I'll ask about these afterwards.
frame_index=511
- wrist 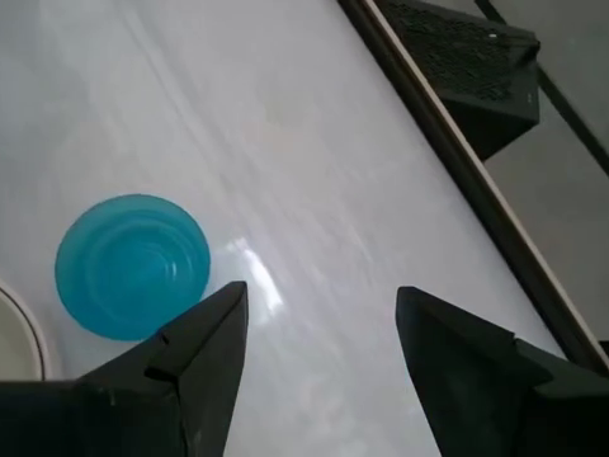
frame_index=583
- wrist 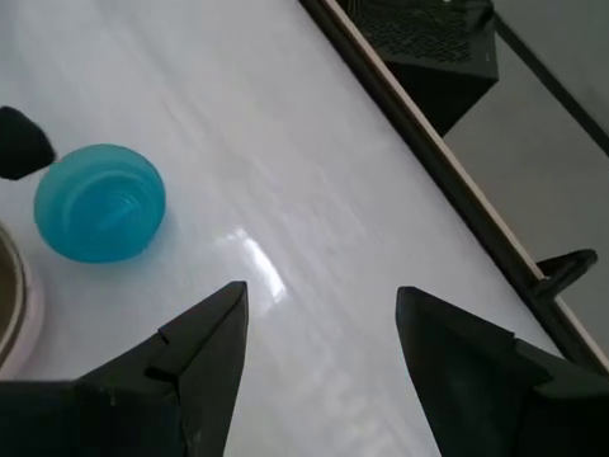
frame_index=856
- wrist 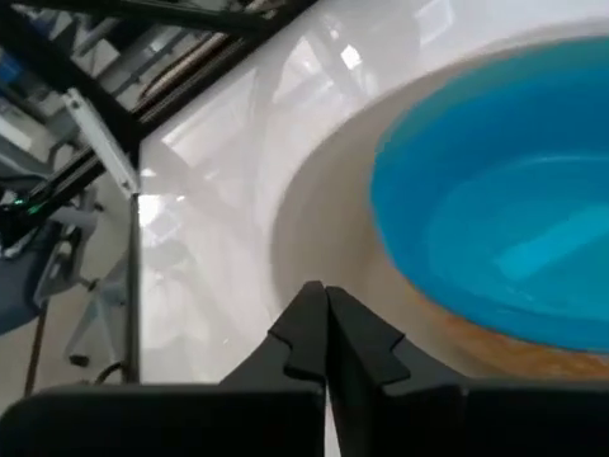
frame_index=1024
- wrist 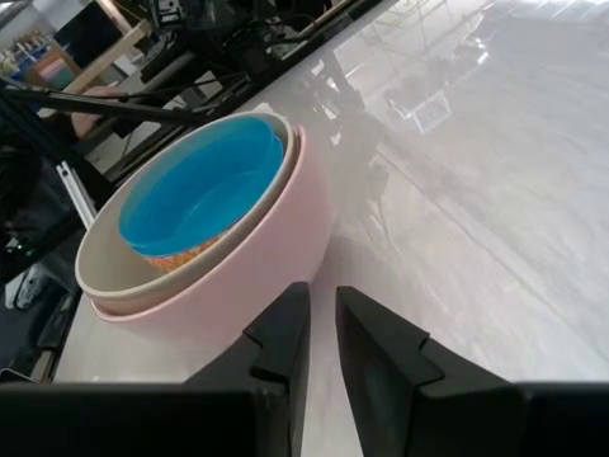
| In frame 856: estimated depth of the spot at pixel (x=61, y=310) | 85.1 inches |
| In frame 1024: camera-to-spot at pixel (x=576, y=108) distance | 10.0 inches |
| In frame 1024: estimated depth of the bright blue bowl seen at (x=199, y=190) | 13.2 inches |
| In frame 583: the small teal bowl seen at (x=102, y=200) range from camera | 16.2 inches |
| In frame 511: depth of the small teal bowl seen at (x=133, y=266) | 14.0 inches |
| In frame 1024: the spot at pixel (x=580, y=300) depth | 7.0 inches |
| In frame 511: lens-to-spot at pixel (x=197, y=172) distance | 16.0 inches |
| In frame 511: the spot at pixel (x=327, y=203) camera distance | 16.7 inches |
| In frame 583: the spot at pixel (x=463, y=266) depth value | 18.3 inches |
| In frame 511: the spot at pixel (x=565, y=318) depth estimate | 16.6 inches |
